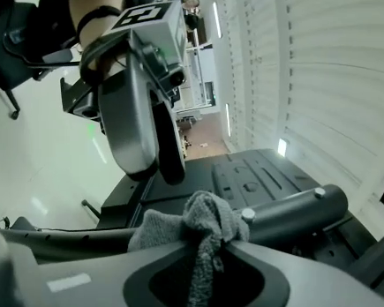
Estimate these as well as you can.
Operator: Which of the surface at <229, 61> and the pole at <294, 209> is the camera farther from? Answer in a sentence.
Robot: The surface at <229, 61> is further.
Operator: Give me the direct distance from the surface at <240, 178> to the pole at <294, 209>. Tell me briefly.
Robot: Approximately 15.2 cm.
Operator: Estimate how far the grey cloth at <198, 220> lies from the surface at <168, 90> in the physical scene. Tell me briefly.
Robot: Somewhere around 15.0 cm.
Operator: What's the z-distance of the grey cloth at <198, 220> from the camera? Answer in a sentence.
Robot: It's 9.0 cm away.
